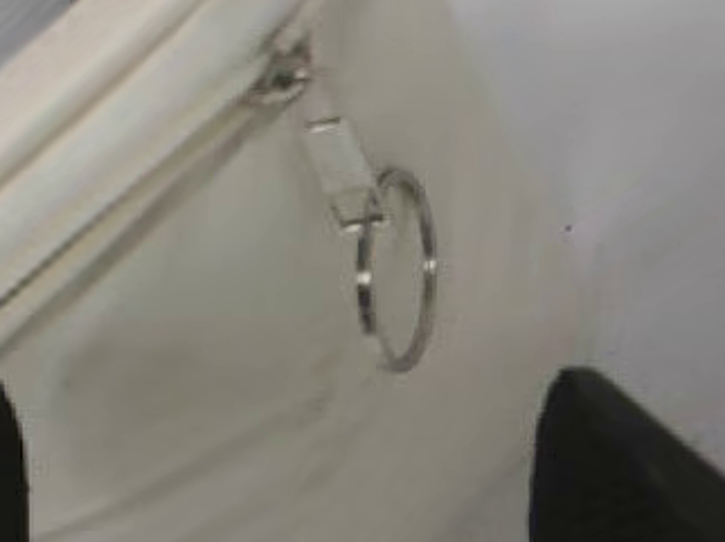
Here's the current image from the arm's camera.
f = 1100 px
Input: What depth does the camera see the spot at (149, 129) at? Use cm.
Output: around 12.3cm
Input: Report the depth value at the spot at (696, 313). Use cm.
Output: around 24.1cm
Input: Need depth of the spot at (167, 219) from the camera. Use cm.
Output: around 13.5cm
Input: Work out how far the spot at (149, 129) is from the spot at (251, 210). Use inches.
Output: around 1.0in
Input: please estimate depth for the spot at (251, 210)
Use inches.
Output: around 5.8in
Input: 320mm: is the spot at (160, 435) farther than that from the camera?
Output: no
